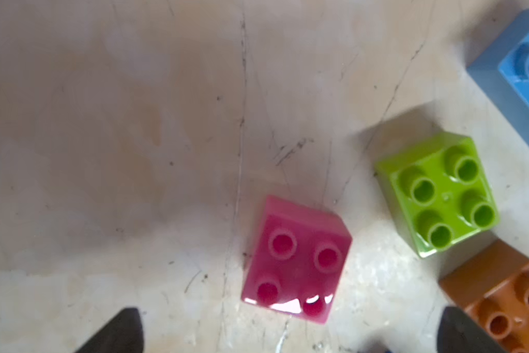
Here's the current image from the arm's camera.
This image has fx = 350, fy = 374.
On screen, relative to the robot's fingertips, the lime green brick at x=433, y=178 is higher.
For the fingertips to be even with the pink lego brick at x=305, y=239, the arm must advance 2.8 cm.
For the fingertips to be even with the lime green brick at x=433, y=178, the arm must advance 3.8 cm.
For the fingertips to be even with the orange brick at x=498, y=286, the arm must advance 2.6 cm.
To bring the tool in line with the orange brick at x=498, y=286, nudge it right.
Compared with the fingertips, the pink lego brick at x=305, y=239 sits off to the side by 0.6 cm to the right.
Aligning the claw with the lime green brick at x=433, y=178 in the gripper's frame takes 5.0 cm to the right and 1.9 cm up.
